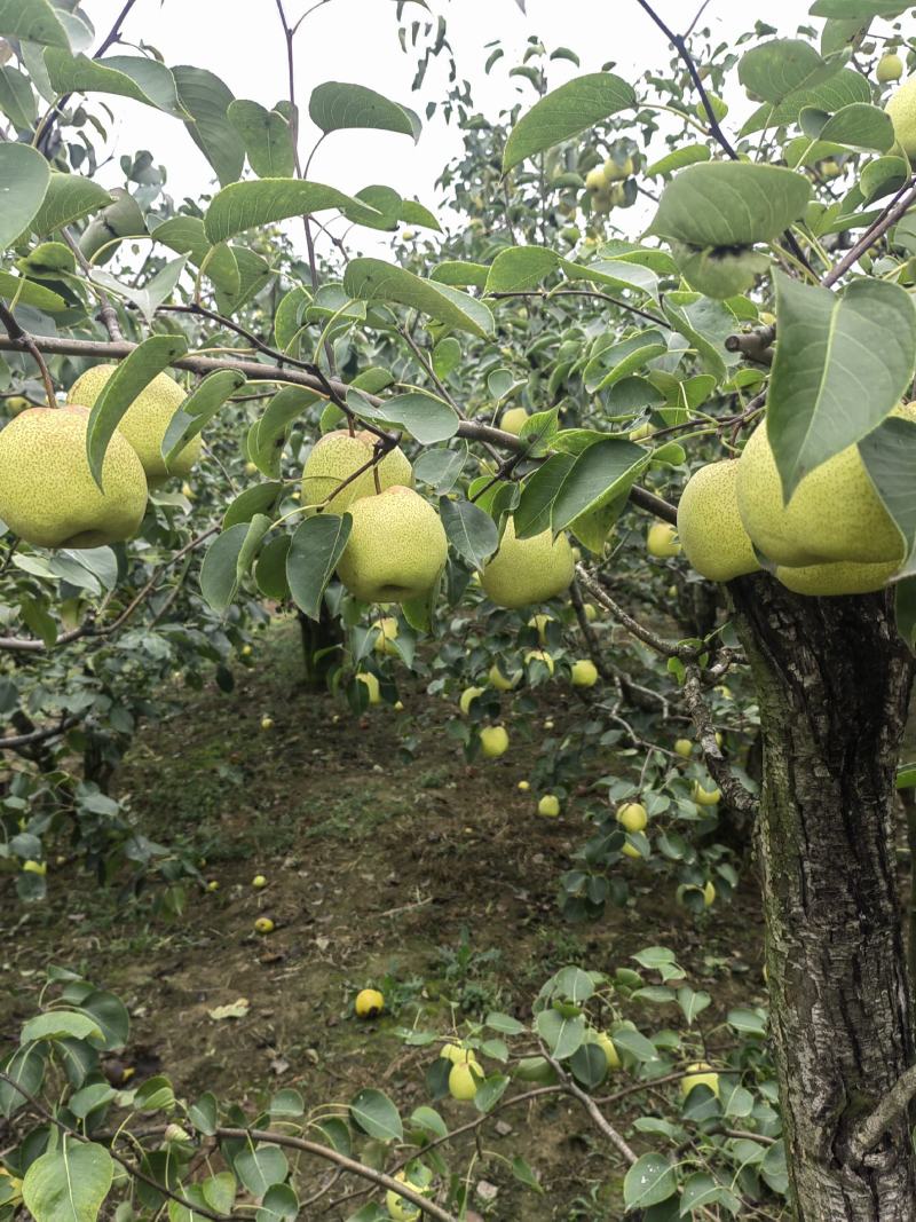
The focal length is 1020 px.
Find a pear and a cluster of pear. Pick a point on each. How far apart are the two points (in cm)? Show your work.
Pear: pixel (144, 419), depth ~ 69.2 cm
Cluster of pear: pixel (378, 517), depth ~ 69.3 cm
Difference in the image plane ~ 17.2 cm
Depth difference = 69.3 - 69.2 = 0.1 cm
Distance = sqrt(difference in the image plane**2 + depth difference**2) = sqrt(17.2**2 + 0.1**2) = 17.2 cm
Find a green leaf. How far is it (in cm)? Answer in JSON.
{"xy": [270, 204], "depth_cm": 54.7}
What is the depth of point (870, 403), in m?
0.381
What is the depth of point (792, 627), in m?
0.650
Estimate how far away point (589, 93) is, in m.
0.566
